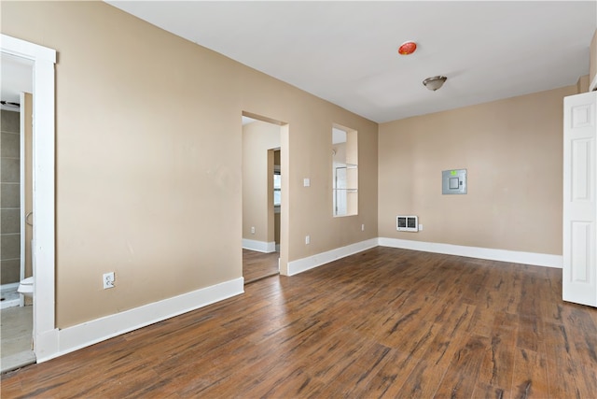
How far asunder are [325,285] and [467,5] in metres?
3.01

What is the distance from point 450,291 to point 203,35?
3733mm

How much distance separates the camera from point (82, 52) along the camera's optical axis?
1.98 metres

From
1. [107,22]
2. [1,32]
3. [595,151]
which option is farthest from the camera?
[595,151]

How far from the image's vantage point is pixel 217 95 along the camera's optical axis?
112 inches

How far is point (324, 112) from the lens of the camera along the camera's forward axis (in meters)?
4.31

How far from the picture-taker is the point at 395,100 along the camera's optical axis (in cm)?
438

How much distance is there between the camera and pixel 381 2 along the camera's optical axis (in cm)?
211

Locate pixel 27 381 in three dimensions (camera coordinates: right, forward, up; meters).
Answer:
(-1.61, 1.59, -1.08)

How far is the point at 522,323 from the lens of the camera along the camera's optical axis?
7.50 ft

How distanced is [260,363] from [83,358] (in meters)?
1.22

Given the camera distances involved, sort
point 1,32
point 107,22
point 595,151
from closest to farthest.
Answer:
point 1,32, point 107,22, point 595,151

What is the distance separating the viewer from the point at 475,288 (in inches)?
124

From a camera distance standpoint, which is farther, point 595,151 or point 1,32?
point 595,151

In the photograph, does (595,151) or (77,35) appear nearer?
(77,35)

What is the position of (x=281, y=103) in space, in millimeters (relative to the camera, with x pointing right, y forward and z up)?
(-229, 3561, 1276)

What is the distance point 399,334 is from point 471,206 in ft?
11.5

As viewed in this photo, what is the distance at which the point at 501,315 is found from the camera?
96.3 inches

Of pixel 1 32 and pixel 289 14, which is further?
pixel 289 14

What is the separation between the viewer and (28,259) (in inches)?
125

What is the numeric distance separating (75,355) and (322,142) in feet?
12.1

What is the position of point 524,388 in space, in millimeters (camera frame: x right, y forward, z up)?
(1283, 1521, -1069)

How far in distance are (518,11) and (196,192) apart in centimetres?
324
